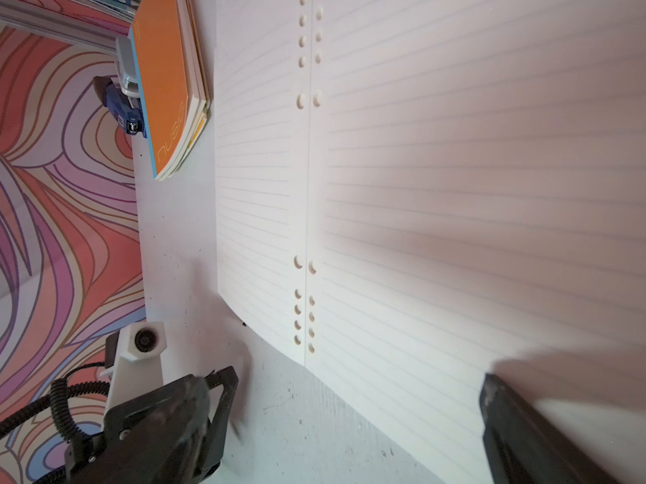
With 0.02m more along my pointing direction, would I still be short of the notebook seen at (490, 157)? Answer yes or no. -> Yes.
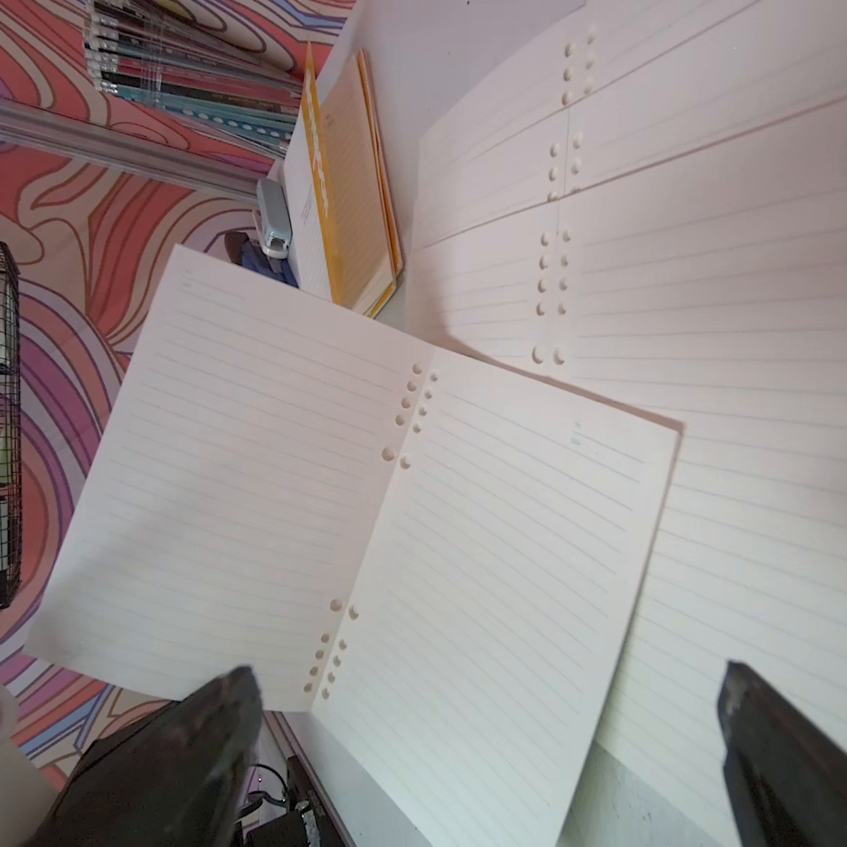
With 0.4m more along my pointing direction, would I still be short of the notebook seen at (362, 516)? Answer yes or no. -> No.
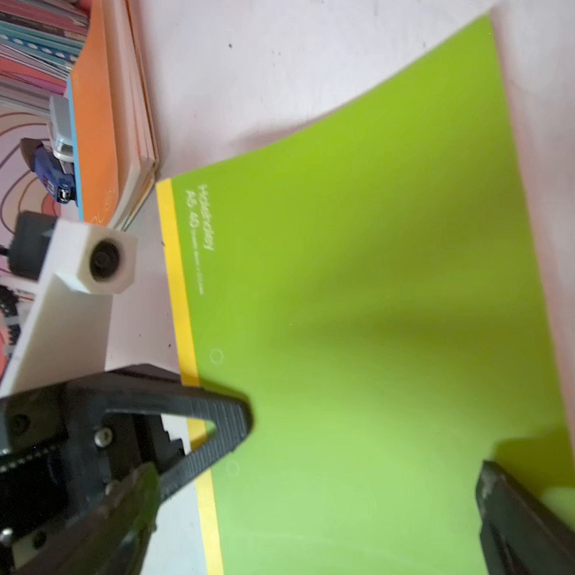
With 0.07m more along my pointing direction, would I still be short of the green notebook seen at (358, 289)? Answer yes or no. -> No.
